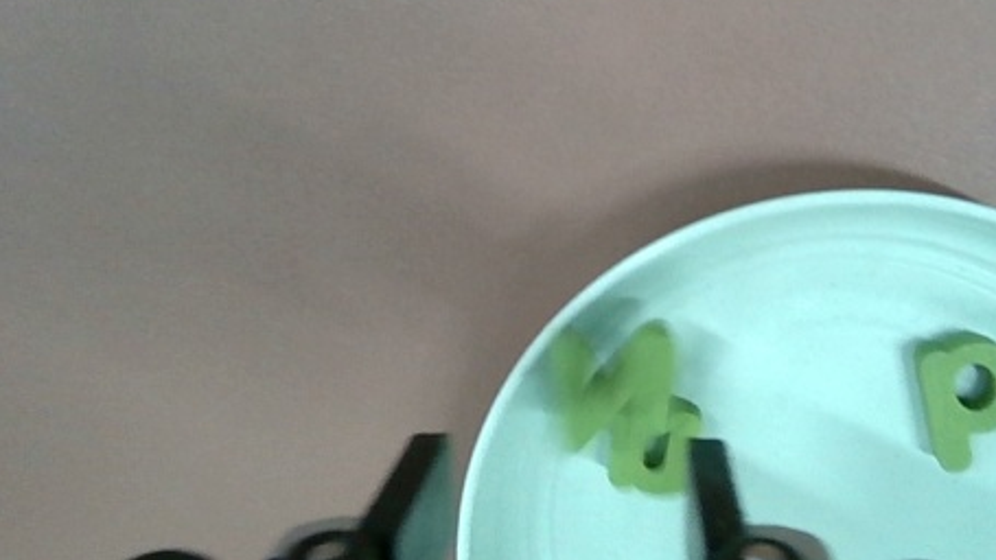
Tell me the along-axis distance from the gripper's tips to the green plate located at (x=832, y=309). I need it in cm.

5.5 cm more.

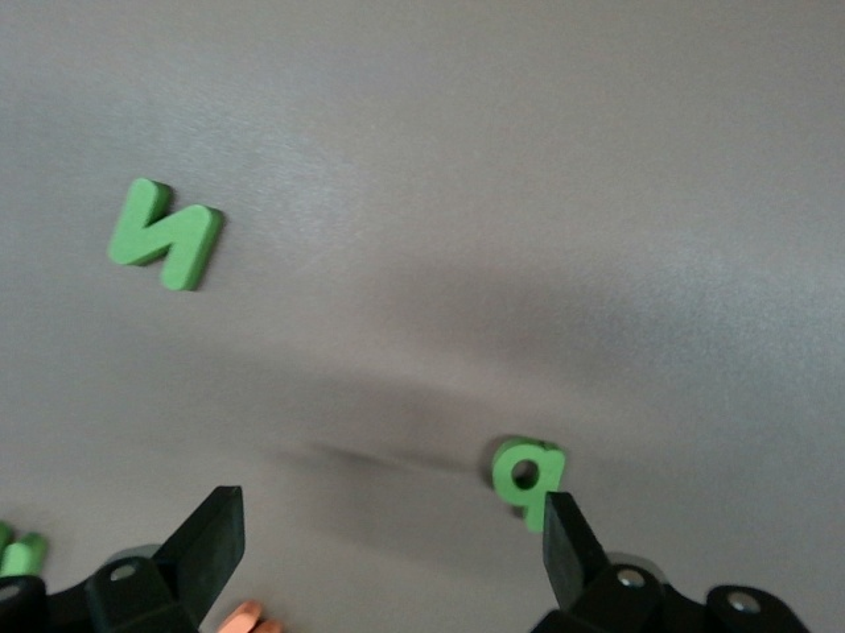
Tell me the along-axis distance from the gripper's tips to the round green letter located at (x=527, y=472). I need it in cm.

2.6 cm more.

